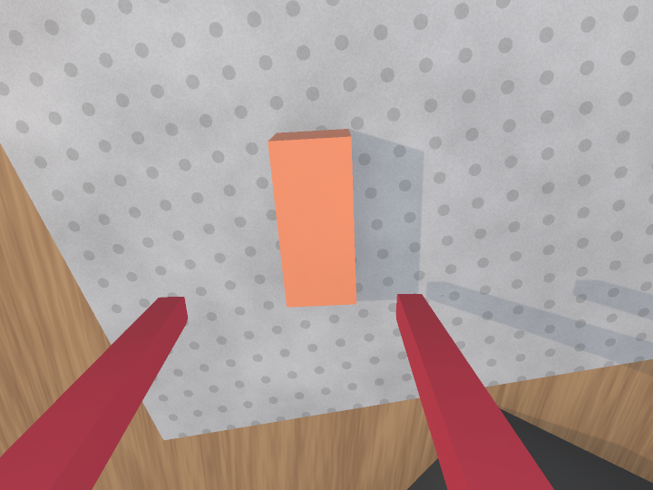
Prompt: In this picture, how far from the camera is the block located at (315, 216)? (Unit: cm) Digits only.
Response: 14.3

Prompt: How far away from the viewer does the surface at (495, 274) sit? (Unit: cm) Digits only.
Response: 17.6

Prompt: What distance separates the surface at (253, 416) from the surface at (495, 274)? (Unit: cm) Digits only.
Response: 14.6

